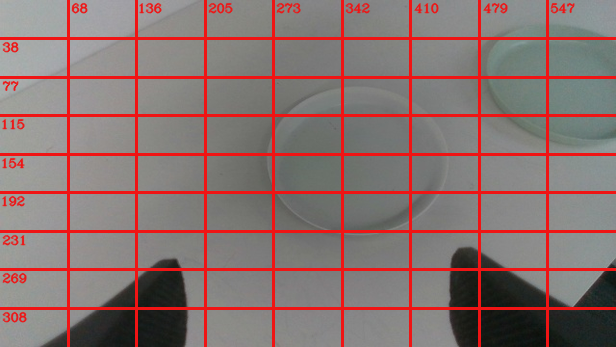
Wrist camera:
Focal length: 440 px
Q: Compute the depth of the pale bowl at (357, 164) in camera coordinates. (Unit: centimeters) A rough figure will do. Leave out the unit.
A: 47
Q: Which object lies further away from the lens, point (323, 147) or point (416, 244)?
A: point (323, 147)
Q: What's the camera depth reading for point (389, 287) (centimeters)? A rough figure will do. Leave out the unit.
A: 40
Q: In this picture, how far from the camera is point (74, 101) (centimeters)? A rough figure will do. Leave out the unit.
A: 56
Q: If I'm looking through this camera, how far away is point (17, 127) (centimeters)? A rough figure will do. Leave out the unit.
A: 53
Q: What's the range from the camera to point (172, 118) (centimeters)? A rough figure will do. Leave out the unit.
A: 53
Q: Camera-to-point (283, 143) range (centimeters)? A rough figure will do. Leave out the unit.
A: 49
